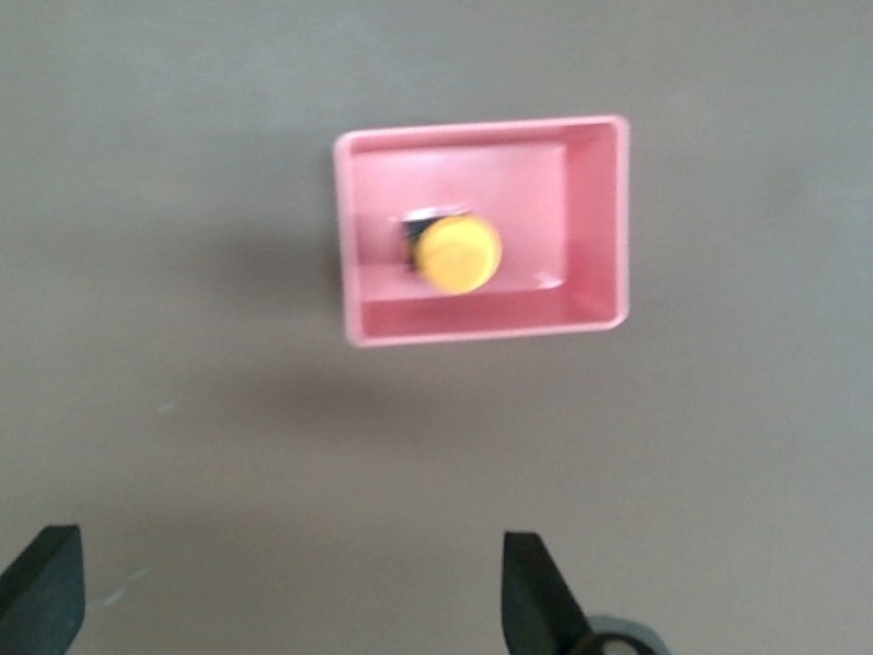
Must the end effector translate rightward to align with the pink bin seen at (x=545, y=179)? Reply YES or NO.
YES
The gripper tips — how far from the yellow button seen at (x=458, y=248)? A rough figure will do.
Approximately 8 in
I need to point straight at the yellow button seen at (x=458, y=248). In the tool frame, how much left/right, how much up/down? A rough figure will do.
Right by 3 in and up by 2 in
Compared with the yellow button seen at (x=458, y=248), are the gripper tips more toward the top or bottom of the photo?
Bottom
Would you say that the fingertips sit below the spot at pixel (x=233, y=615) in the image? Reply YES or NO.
NO
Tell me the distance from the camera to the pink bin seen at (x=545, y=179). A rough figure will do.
Approximately 17 in
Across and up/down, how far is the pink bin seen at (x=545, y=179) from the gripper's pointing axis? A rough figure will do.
Right by 5 in and up by 4 in
